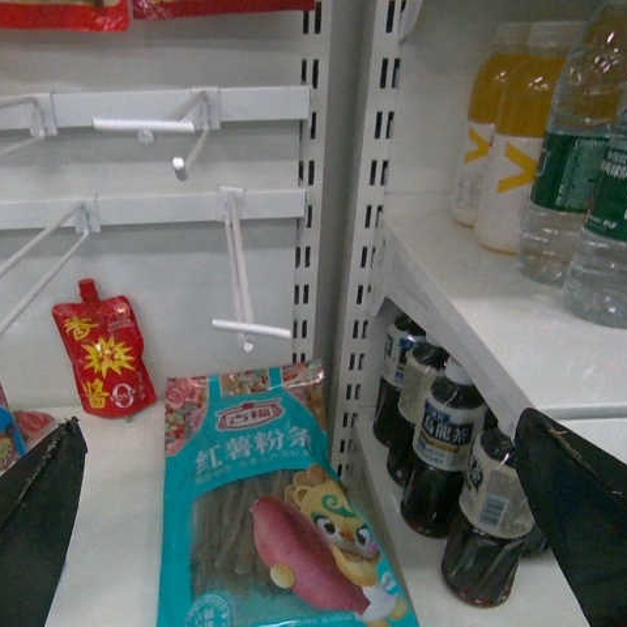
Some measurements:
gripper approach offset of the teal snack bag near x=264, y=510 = 0.243 meters.
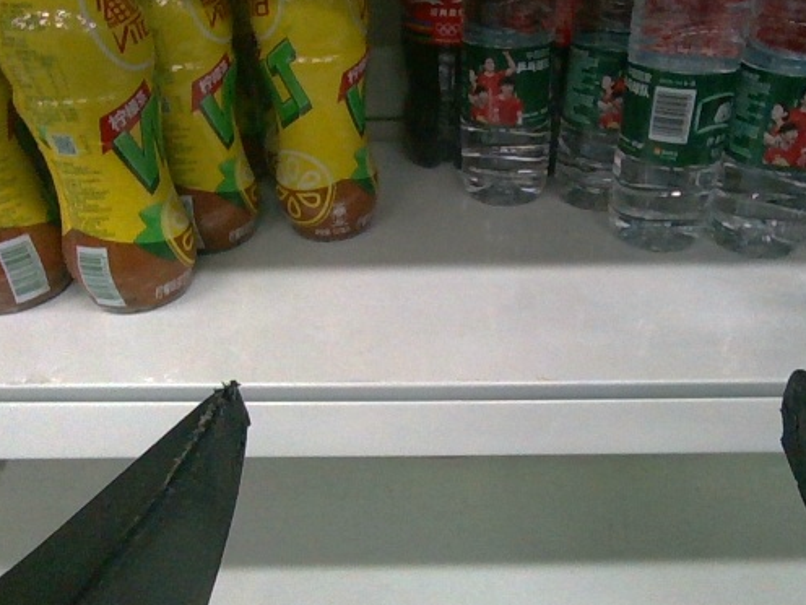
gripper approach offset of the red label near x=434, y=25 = 0.420 meters.
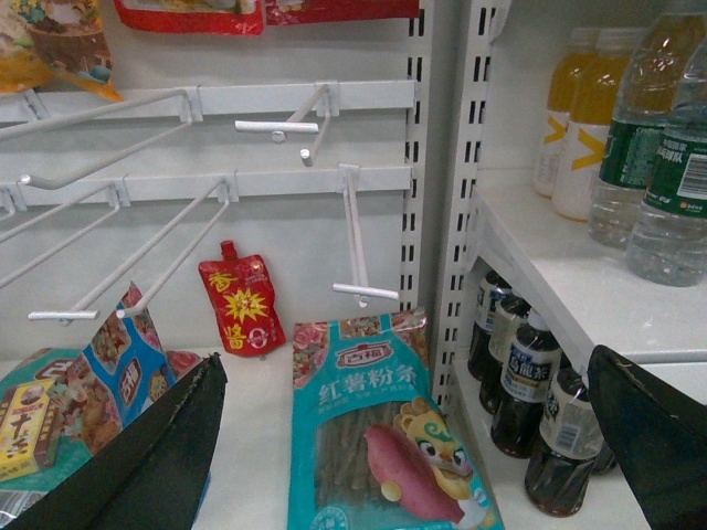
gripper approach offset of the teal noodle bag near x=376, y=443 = 0.234 meters.
